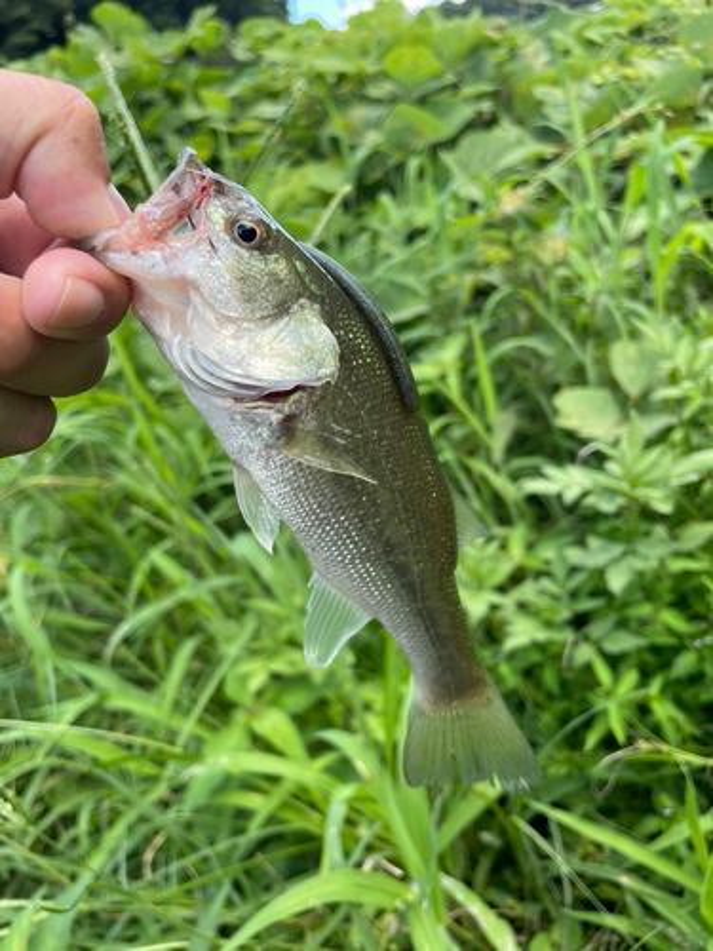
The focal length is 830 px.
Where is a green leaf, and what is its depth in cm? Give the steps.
Position in the image: (622, 845)
Endpoints: (529, 799), (700, 885)
Size in the image = sqrt((700 - 529)**2 + (885 - 799)**2) = 191 px
Actual size ~ 8.5 cm
Distance from the camera = focal length * actual size / size in the image = 830 * 8.5 / 191 = 36.9 cm
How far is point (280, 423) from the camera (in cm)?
30.8
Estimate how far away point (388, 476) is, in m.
0.32
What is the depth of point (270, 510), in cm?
32.8
